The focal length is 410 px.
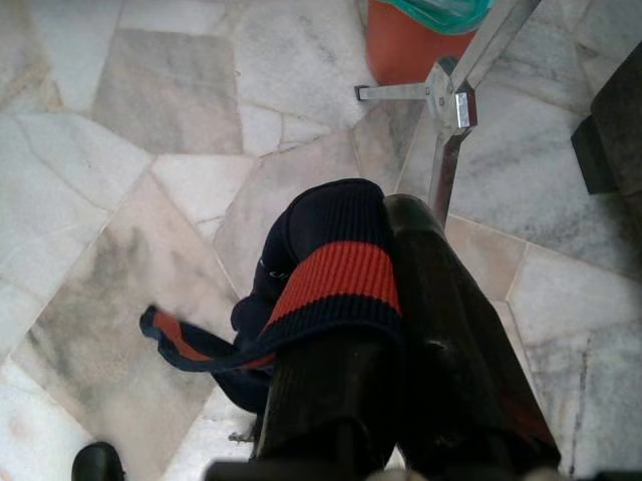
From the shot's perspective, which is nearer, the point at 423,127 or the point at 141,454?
the point at 141,454

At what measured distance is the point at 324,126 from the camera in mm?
759

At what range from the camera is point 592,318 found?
71.0 cm

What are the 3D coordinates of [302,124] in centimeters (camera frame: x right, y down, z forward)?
(-3.8, -20.5, 75.8)

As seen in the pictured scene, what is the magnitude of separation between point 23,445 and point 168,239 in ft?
1.240

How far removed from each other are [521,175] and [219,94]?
1.936 feet

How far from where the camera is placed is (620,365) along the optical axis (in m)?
0.695

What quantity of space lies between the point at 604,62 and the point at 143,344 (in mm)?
1036

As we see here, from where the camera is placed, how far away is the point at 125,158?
73.1 centimetres

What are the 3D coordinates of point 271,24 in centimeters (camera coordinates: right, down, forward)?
(-10.3, -41.8, 80.5)

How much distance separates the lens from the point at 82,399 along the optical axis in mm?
637

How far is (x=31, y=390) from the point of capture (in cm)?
63.7

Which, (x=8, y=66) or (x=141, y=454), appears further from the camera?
(x=8, y=66)

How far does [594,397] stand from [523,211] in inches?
13.22

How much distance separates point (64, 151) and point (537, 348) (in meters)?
0.906

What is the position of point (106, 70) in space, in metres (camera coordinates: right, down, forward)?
(-0.413, -0.313, 0.770)

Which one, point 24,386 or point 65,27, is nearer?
point 24,386

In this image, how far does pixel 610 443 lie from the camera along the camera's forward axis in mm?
668

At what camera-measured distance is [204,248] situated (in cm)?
70.0

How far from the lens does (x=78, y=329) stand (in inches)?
25.99

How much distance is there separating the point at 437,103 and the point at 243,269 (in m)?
0.418
